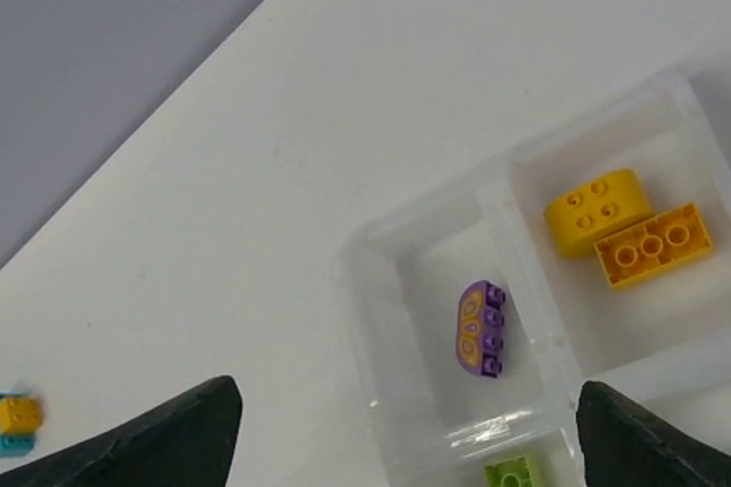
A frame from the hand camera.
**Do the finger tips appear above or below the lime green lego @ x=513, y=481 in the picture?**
Above

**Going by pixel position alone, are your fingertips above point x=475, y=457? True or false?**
True

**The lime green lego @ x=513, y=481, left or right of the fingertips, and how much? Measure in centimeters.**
Right 5.8 centimeters

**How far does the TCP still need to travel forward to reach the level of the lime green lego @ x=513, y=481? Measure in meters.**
0.106 meters

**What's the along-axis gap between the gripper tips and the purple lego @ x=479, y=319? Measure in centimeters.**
19.1 centimeters

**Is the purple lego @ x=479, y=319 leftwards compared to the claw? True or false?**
False

